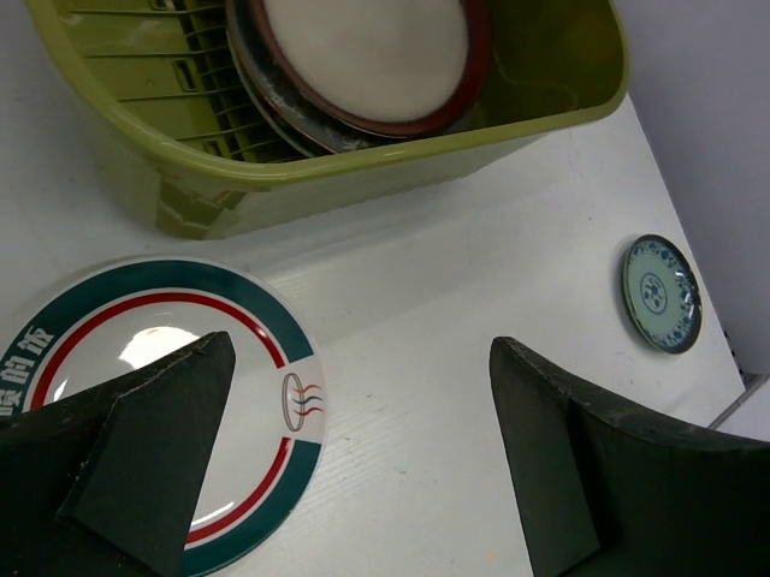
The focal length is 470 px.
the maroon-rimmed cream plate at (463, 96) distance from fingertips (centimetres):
30
